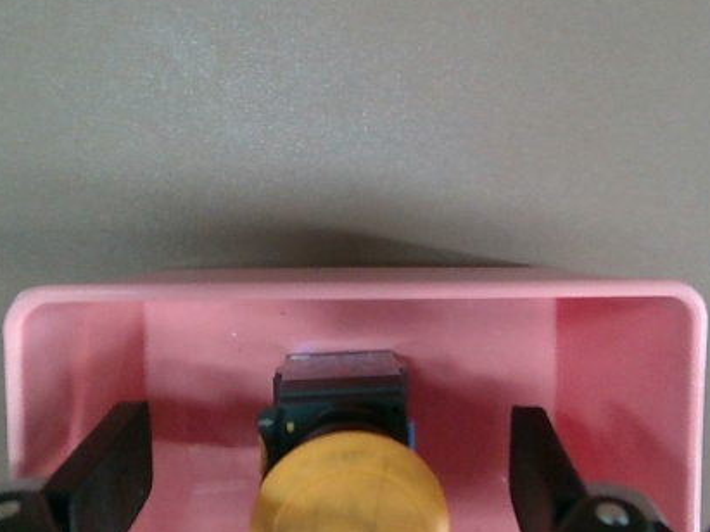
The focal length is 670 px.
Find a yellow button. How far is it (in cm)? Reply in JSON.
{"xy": [351, 513], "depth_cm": 12.6}
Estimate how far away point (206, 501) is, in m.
0.20
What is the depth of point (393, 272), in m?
0.19
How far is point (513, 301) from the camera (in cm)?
20.9
